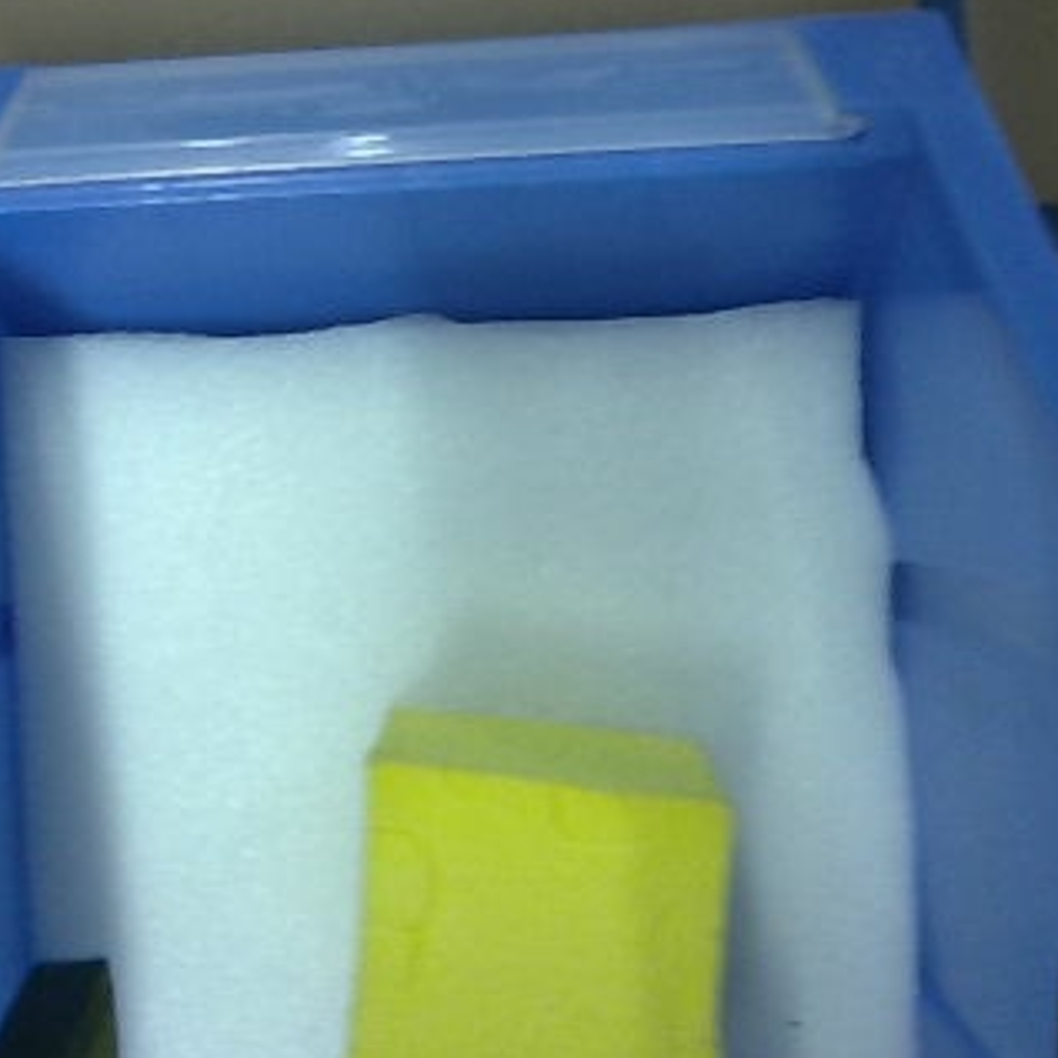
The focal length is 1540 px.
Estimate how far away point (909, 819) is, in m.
0.297
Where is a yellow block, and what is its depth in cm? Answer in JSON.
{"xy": [549, 859], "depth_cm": 24.0}
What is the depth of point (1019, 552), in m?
0.227
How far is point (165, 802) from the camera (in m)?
0.304
